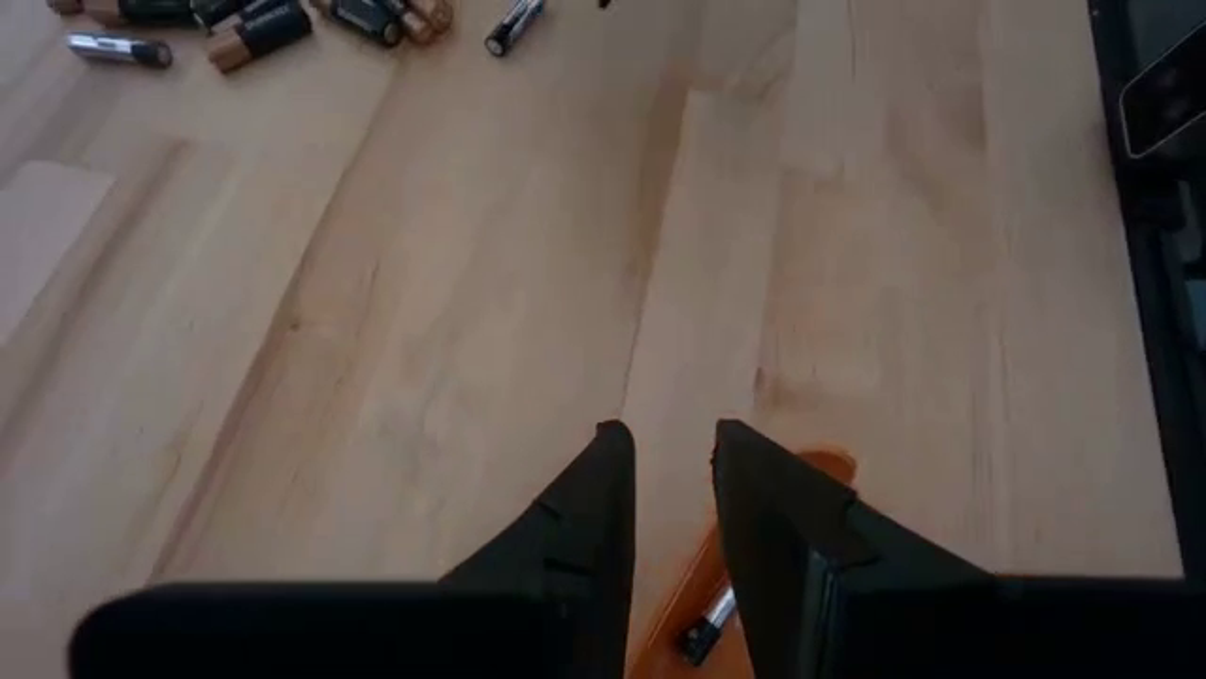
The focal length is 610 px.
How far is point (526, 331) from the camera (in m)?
0.234
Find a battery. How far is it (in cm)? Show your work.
Location: (98, 46)
Endpoints: (66, 41), (172, 56)
Apparent size = sqrt((172 - 66)^2 + (56 - 41)^2) = 107 px
Real size ≈ 4.6 cm
Depth = focal length * real size / apparent size = 610 * 4.6 / 107 = 26.2 cm
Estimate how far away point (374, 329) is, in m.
0.232
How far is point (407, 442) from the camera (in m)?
0.215
